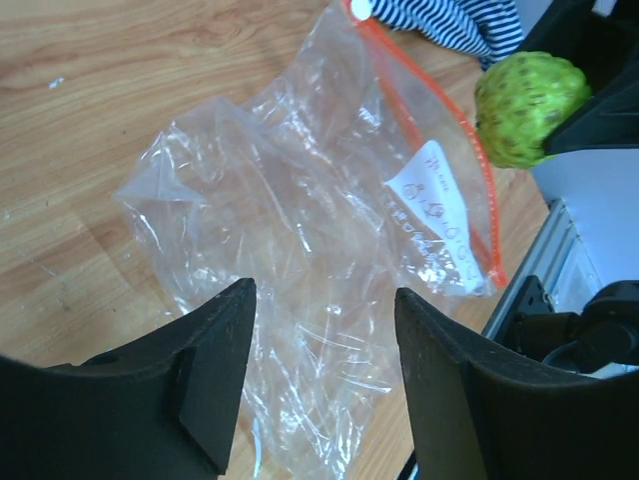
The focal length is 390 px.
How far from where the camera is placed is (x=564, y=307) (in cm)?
56.3

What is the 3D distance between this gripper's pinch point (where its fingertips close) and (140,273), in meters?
0.127

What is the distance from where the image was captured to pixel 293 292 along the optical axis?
0.913 ft

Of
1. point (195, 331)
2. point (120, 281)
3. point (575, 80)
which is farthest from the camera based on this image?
point (575, 80)

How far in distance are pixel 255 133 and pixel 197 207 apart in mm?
77

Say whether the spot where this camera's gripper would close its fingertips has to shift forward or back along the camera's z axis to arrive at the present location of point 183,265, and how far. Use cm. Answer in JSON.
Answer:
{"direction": "forward", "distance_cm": 8.7}

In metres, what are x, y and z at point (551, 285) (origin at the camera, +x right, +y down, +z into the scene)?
(0.322, 0.059, 0.551)

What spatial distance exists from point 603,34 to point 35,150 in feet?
1.227

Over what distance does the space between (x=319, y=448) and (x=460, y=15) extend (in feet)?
1.707

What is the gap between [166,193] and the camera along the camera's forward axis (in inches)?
9.44

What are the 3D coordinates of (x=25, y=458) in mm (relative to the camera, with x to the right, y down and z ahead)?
(-33, 24, 42)

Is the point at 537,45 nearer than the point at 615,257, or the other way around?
the point at 537,45

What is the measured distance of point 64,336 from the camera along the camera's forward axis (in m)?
0.193

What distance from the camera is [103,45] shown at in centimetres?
23.4

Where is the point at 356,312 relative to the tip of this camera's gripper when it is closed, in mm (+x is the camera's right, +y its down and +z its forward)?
(26, 37, 164)

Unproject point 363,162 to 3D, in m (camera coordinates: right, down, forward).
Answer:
(0.035, -0.074, 0.354)

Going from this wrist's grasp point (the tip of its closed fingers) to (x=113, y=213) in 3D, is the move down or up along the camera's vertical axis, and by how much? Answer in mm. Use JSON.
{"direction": "up", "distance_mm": 36}

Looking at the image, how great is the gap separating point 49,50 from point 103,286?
13.6cm

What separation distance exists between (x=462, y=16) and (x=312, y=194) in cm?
36.5

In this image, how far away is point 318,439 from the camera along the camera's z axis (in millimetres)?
269

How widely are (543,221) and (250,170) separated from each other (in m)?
0.485

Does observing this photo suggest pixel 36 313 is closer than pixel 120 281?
Yes

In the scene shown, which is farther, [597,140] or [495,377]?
[597,140]

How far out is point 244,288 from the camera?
13.5 centimetres

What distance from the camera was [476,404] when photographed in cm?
6.9

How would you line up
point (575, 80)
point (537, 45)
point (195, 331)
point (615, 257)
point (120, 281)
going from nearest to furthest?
1. point (195, 331)
2. point (120, 281)
3. point (575, 80)
4. point (537, 45)
5. point (615, 257)

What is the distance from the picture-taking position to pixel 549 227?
59.2cm
